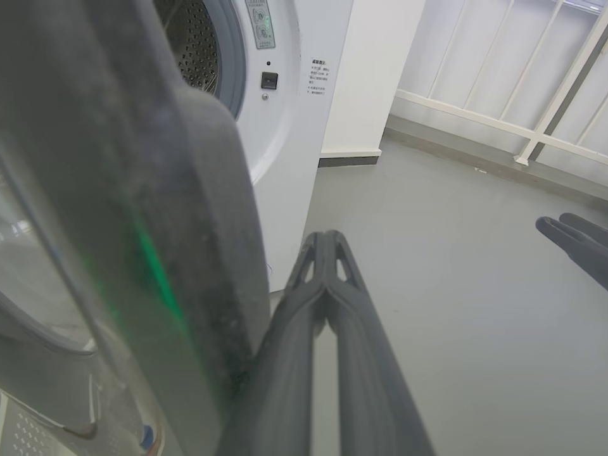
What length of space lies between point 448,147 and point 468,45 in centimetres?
54.0

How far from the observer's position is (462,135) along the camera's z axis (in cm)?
175.3

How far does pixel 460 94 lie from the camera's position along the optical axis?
165.4 centimetres

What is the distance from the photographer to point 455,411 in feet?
1.902

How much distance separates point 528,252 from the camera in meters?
1.002

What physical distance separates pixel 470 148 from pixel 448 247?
39.05 inches

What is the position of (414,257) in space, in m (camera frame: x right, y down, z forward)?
(0.330, 0.089, 0.906)

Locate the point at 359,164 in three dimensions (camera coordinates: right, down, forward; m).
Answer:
(0.234, -0.271, 1.301)

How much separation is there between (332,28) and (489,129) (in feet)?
5.497

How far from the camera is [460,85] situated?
1624mm

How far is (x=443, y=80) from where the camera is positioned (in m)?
1.647

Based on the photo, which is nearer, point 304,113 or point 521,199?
point 304,113

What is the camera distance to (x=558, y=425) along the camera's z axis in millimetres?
575

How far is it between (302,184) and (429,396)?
19.10 inches

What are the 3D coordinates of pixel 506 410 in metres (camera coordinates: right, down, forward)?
(0.411, 0.376, 0.589)

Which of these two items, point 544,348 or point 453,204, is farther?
point 453,204

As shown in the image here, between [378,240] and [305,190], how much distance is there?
1.515 ft

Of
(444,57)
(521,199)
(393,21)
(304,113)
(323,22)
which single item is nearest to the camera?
(323,22)

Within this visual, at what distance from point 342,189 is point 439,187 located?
444 millimetres

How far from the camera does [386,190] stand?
1.177m

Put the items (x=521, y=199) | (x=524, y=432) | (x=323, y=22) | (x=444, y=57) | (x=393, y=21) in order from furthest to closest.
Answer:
(x=444, y=57) → (x=521, y=199) → (x=393, y=21) → (x=524, y=432) → (x=323, y=22)

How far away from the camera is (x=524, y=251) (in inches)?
39.49

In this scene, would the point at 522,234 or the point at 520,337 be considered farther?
the point at 522,234
